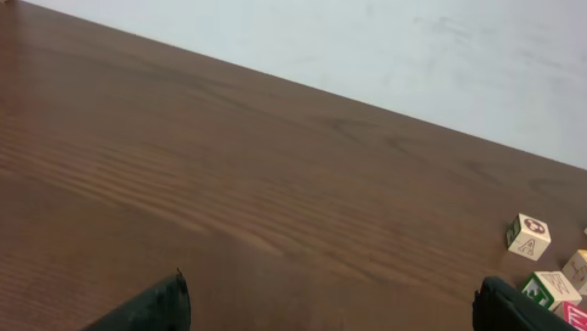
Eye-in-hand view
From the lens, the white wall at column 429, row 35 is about 527 millimetres away.
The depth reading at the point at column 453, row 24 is 513 millimetres.
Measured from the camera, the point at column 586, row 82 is 509 millimetres away.
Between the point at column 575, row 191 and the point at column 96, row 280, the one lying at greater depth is the point at column 575, row 191.
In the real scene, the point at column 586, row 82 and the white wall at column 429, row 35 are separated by 232 millimetres, point to point.
